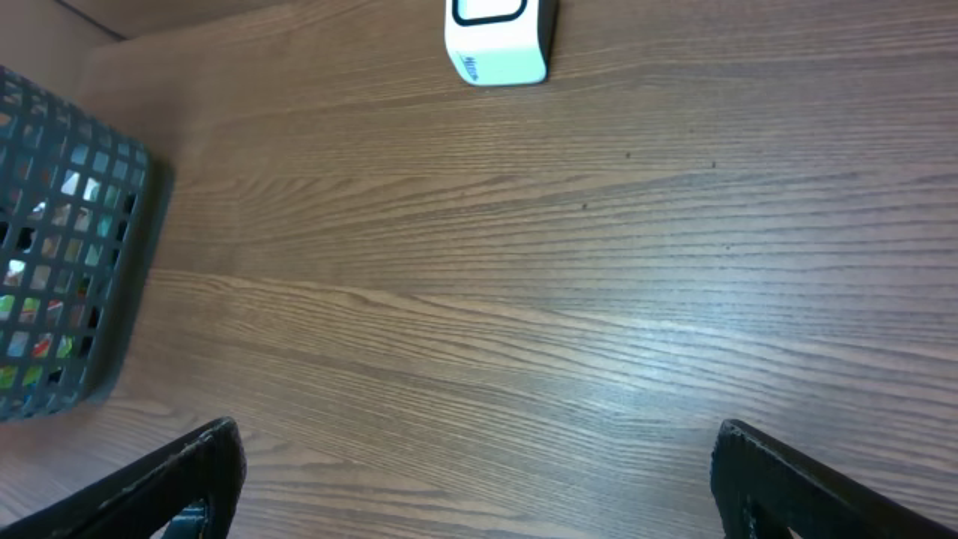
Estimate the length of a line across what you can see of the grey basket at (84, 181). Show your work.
Actual size ≈ 34.8 cm
Opposite edges: (85, 114), (85, 399)
Size in the image = 399 - 114 = 285 px
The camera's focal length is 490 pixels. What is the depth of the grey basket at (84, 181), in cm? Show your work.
Distance = focal length · actual size / size in the image = 490 · 34.8 / 285 = 59.8 cm
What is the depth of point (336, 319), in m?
0.500
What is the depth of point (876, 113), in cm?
34.3
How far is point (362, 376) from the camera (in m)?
0.472
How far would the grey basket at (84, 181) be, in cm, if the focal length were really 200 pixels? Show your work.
Distance = focal length · actual size / size in the image = 200 · 34.8 / 285 = 24.4 cm
